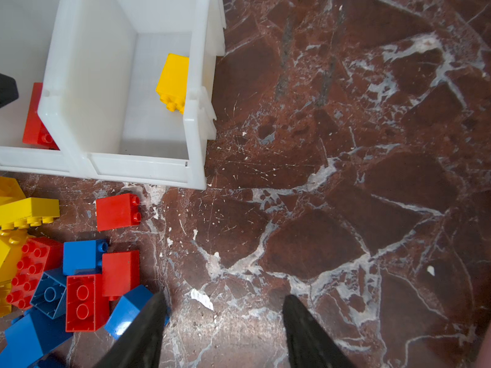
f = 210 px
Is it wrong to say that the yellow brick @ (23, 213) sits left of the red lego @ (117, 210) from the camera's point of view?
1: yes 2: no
2
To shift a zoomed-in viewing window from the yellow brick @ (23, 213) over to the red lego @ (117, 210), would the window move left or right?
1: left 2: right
2
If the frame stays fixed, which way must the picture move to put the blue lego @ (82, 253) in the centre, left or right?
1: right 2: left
1
